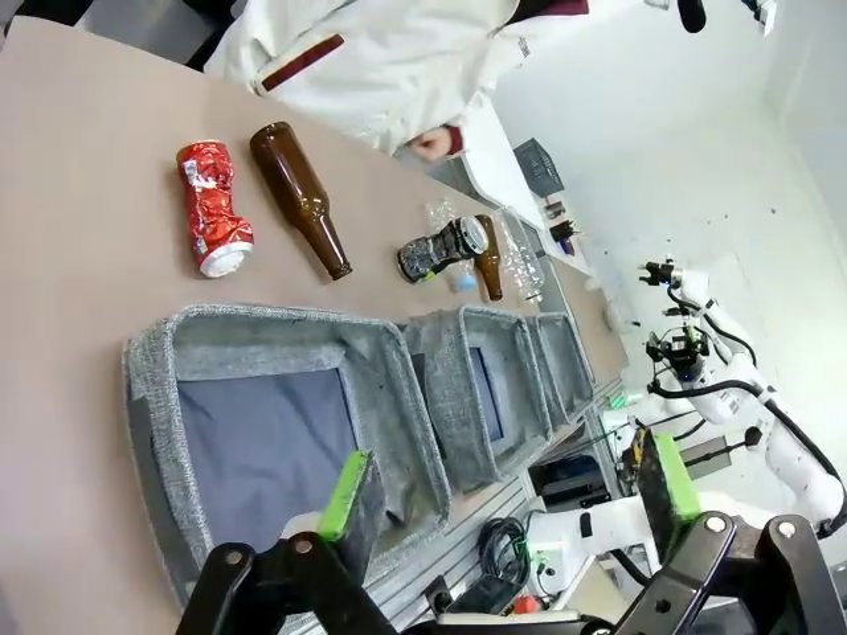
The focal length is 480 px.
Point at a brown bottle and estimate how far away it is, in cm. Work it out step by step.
Pixel: (301, 197)
Endpoints: (283, 212), (324, 190)
Apparent size = √((324 - 283)² + (212 - 190)²) = 47 px
Physical size ≈ 5.2 cm
Distance = focal length · physical size / apparent size = 480 · 5.2 / 47 = 53.1 cm
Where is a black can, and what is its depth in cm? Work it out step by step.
Pixel: (425, 257)
Endpoints: (398, 266), (483, 230)
Apparent size = √((483 - 398)² + (266 - 230)²) = 92 px
Physical size ≈ 13.4 cm
Distance = focal length · physical size / apparent size = 480 · 13.4 / 92 = 69.9 cm
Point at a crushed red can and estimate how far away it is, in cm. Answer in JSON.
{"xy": [221, 234], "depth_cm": 38.8}
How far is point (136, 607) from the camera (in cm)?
24.3
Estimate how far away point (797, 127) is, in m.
2.307
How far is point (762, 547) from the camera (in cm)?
7.6
